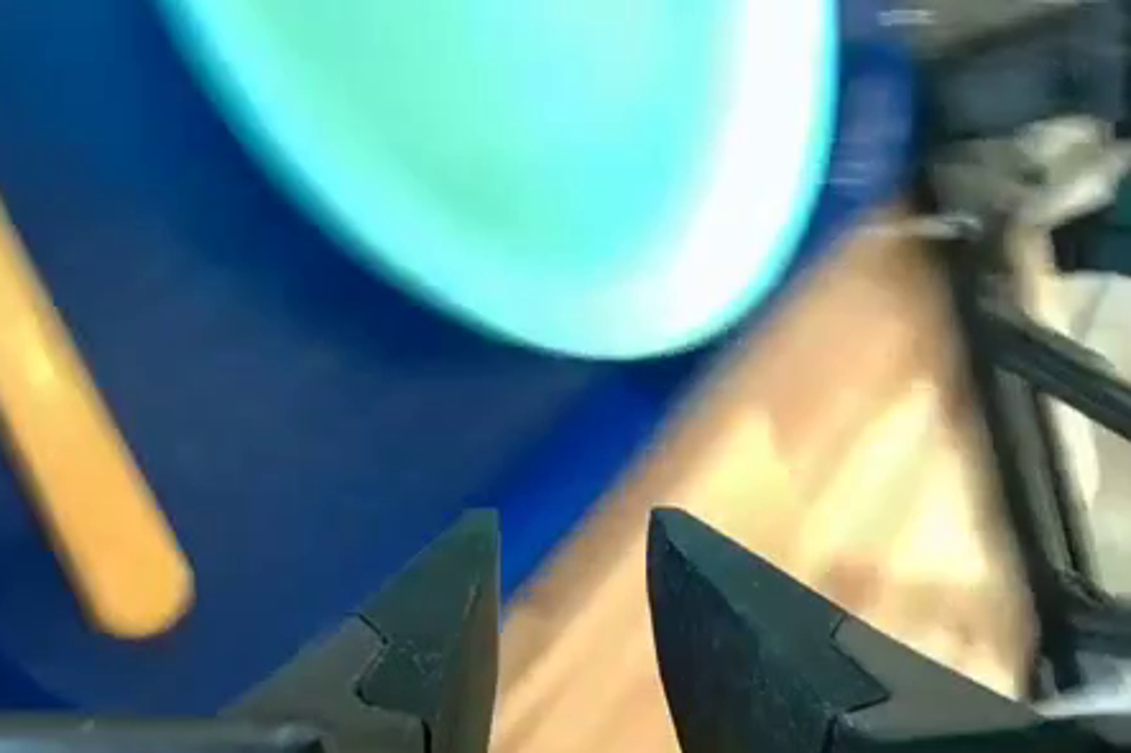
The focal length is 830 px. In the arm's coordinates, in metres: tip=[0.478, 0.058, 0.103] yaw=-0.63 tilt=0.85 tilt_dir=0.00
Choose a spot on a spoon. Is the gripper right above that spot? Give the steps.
Spoon: at (126, 562)
Going straight down, the gripper lands at: (240, 527)
Offset right in the picture ≈ -0.026 m
Offset up in the picture ≈ -0.007 m
Picture right, in the arm's axes = (cos(yaw), sin(yaw)) = (cos(-0.63), sin(-0.63)) = (0.808, -0.589)
Picture up, in the arm's axes = (-sin(yaw), cos(yaw)) = (0.589, 0.808)
Move = offset right * picture right + offset up * picture up = -0.026 * (0.808, -0.589) + (-0.007) * (0.589, 0.808) = (-0.025, 0.010) m
Target = tip + move = (0.478, 0.058) + (-0.025, 0.010) = (0.453, 0.068) m
Distance to move = sqrt((-0.025)^2 + 0.010^2) = 0.027 m
Lined up (within 0.02 m)? 0.027 >= 0.02, so no
